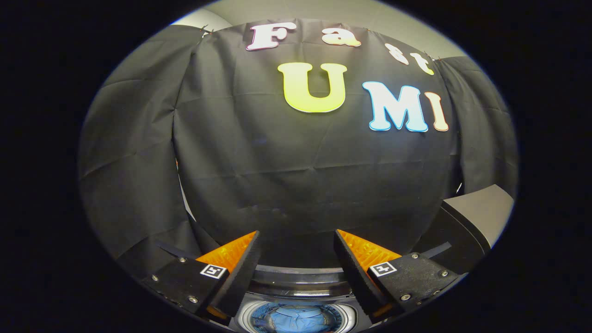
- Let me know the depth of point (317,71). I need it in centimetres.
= 55.7
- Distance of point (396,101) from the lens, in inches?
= 22.6
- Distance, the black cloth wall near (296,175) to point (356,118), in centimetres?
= 40.6
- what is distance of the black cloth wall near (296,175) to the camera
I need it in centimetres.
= 65.1
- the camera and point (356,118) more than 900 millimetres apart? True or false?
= false
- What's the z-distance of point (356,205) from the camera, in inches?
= 28.0
